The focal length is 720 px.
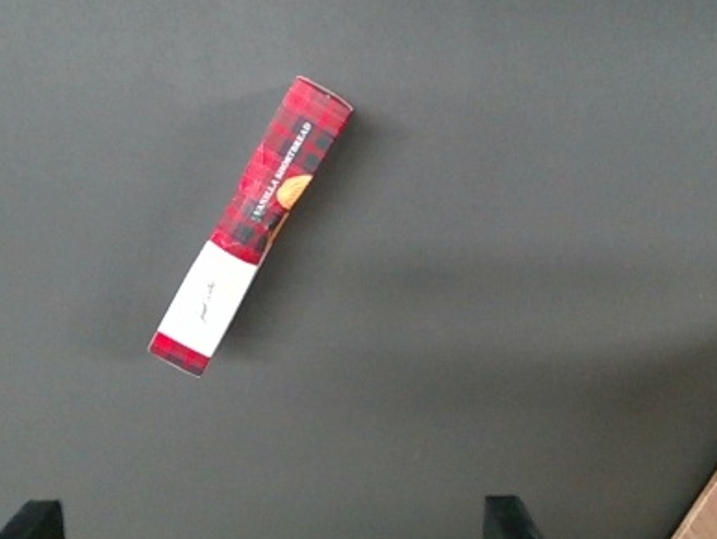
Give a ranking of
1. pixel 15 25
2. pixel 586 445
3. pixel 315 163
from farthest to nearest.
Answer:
pixel 586 445 → pixel 15 25 → pixel 315 163

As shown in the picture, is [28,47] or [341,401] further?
[341,401]

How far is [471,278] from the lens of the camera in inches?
22.34

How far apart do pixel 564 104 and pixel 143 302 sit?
35.4cm

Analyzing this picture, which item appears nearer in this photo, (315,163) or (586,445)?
(315,163)

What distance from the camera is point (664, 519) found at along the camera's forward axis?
2.070 ft

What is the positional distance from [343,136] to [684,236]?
0.277 metres

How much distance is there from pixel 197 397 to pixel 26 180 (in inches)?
8.42

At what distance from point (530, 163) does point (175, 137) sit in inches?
10.51

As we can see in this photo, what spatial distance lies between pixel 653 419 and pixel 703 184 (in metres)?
0.197

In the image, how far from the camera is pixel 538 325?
22.85 inches

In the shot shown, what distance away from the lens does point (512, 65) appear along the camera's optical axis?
1.736 feet

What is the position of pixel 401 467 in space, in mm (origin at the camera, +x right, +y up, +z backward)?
(35, -166, -605)

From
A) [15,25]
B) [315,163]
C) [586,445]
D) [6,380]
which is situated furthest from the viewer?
[586,445]

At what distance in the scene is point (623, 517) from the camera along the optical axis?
630 mm

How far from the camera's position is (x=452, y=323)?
0.575m

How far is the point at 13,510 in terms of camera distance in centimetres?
62.4

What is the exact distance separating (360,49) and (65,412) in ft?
1.213

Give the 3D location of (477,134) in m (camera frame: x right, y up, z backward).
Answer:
(0.087, 0.101, -0.540)

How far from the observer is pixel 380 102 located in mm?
529

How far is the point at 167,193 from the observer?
53.7 cm

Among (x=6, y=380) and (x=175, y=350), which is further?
(x=6, y=380)

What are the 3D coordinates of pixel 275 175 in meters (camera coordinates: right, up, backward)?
(-0.054, 0.061, -0.464)
